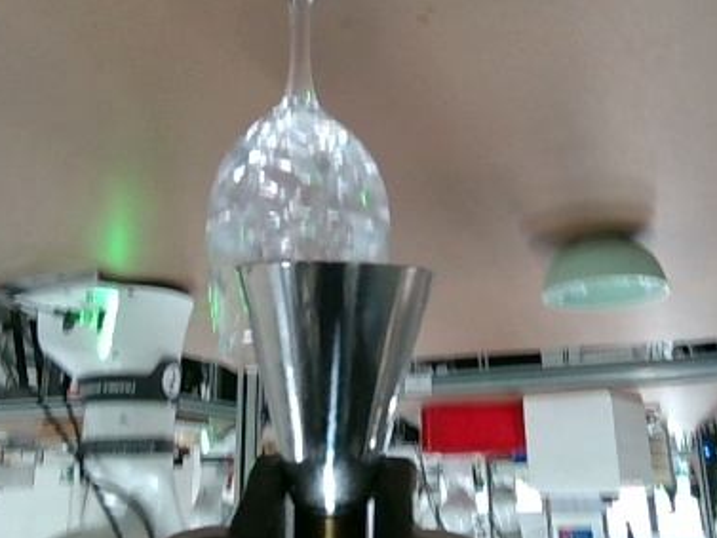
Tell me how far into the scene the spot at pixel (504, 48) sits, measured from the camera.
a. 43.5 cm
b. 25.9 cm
a. 43.5 cm
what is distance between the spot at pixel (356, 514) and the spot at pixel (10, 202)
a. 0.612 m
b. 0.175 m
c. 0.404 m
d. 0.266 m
a. 0.612 m
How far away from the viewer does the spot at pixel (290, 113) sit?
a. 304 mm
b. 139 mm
a. 304 mm
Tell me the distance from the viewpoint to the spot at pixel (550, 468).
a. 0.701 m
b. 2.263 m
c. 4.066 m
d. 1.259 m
b. 2.263 m
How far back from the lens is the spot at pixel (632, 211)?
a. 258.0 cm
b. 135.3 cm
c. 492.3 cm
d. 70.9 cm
d. 70.9 cm
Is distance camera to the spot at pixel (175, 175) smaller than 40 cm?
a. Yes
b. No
b. No
